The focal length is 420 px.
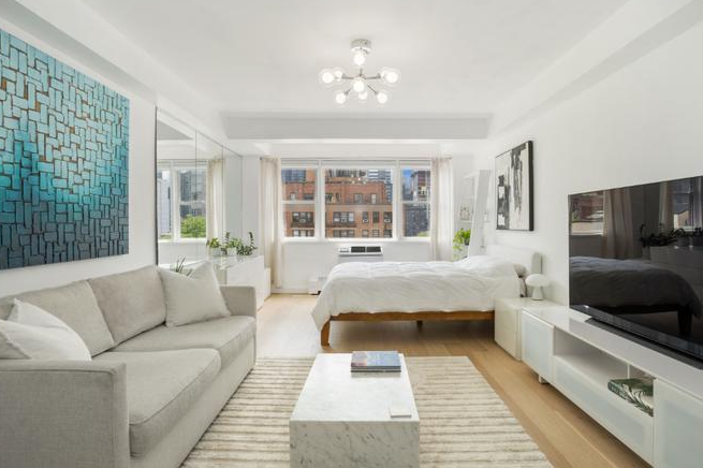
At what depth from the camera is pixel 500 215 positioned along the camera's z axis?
5.12m

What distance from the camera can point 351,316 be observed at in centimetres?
400

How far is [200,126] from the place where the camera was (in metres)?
4.51

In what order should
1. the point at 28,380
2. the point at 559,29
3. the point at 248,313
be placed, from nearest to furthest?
the point at 28,380, the point at 559,29, the point at 248,313

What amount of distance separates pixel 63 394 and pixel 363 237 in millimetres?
5690

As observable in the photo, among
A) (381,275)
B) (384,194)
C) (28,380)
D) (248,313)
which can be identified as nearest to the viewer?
(28,380)

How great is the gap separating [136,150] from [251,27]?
55.7 inches

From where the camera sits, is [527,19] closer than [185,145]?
Yes

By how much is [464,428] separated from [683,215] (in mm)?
1565

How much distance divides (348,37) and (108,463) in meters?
2.80

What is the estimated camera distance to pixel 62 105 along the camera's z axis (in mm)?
2556

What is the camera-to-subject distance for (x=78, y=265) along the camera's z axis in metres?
2.78

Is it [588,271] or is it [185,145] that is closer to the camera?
[588,271]

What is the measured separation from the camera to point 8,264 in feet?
7.23

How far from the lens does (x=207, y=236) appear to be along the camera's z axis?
4.84m

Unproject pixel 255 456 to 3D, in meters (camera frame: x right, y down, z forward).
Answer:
(-0.47, 1.10, 2.10)

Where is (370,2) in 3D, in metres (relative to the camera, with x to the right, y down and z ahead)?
(0.12, -1.41, 2.52)

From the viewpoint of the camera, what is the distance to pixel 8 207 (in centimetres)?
218

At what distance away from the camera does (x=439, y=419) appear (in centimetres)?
244

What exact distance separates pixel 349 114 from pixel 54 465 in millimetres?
4269

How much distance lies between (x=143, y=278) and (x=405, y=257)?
4467 mm

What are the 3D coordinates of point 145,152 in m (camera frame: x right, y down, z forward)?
(-1.73, -0.69, 3.58)

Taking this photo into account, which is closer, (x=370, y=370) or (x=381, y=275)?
(x=370, y=370)
